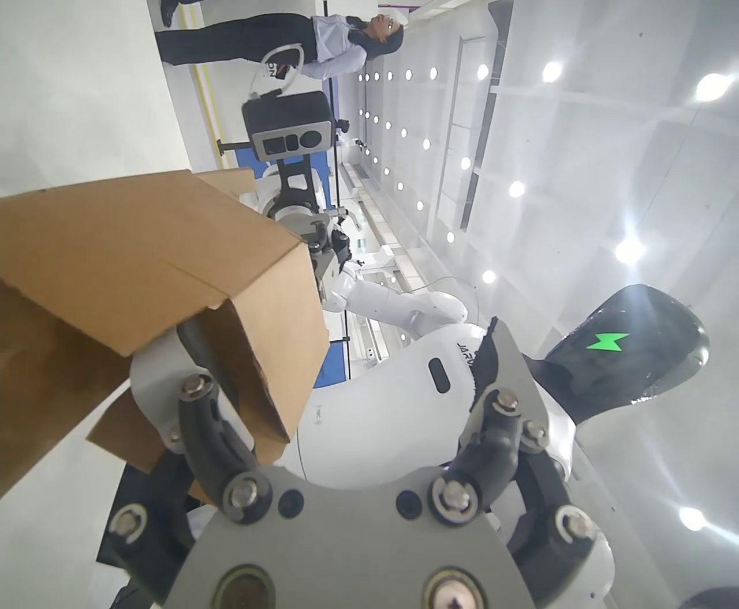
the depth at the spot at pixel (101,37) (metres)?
0.32 metres
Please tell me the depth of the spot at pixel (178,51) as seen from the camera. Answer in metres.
1.53 metres
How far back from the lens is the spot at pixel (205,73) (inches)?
86 inches
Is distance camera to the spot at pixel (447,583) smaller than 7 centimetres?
yes
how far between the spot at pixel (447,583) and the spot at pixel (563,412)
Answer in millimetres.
535 millimetres
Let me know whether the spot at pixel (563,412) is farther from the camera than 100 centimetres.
no
